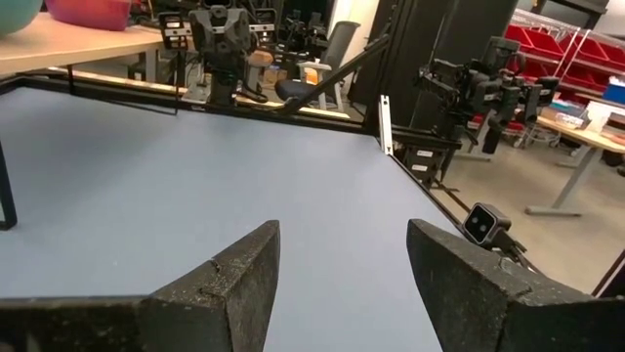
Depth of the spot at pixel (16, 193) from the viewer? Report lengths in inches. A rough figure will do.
Approx. 13 inches.

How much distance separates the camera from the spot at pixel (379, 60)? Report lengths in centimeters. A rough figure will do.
Approx. 75 centimeters.

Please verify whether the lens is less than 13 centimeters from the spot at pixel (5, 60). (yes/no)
No.

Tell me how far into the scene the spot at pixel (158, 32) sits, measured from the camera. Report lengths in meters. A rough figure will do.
Approx. 0.60 meters.

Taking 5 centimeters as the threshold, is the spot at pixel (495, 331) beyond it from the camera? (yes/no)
Yes.

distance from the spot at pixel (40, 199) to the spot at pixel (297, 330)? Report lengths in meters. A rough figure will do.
Approx. 0.31 meters.

